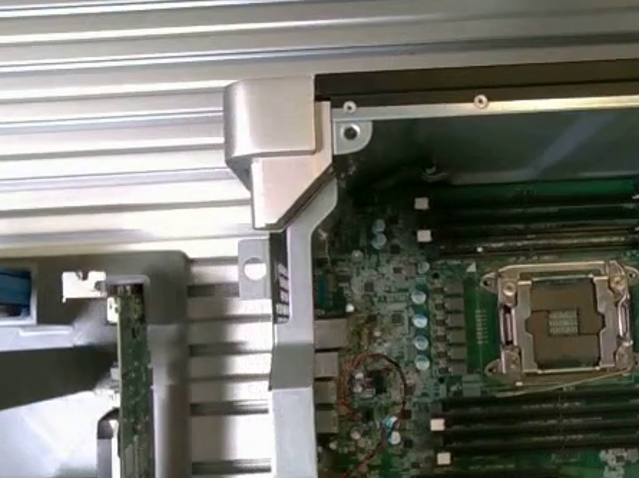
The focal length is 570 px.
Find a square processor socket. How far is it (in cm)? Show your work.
Location: (563, 311)
Edges: (500, 324), (631, 317)
Apparent span = sqrt((631 - 500)**2 + (324 - 317)**2) = 131 px
Real span ~ 8.4 cm
Depth = focal length * real span / apparent span = 570 * 8.4 / 131 = 36.5 cm
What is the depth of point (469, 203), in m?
0.358
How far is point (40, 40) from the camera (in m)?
0.387
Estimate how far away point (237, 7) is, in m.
0.385
